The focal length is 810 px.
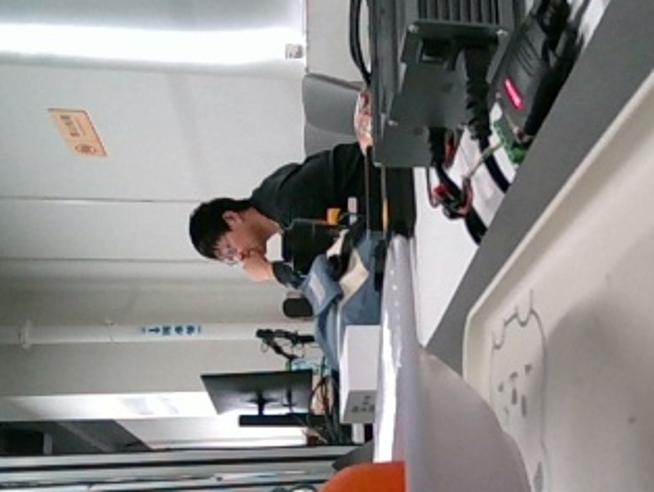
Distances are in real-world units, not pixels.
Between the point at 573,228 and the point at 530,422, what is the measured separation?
0.106 meters

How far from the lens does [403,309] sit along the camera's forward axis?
210mm

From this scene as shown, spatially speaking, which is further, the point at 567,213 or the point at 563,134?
the point at 563,134

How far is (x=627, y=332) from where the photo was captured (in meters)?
0.239

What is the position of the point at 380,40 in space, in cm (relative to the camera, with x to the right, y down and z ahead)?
(3.8, -14.2, 57.8)

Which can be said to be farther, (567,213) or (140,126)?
(140,126)

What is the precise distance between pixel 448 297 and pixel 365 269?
562mm

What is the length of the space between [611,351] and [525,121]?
0.475 ft

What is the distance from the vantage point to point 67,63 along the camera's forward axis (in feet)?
11.721

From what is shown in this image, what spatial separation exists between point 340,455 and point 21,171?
3.445 metres

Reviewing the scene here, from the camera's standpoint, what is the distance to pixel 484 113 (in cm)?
42.5

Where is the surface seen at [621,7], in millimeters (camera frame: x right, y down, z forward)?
(96, -78, 259)

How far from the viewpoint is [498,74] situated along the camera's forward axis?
1.245 ft

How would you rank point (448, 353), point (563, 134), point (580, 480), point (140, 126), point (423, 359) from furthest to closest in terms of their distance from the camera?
point (140, 126) > point (448, 353) > point (563, 134) > point (580, 480) > point (423, 359)

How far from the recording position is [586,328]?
27.7cm

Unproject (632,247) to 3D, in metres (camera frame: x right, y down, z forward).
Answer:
(0.093, 0.000, 0.236)

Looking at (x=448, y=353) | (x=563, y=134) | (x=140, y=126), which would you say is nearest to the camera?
(x=563, y=134)

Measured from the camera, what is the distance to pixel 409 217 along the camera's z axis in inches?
34.53

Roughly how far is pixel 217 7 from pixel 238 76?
1.072 ft

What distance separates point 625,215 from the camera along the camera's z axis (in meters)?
0.241

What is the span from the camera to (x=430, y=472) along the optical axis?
164mm

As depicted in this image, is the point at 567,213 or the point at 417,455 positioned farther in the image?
the point at 567,213

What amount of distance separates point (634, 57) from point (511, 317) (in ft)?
0.554
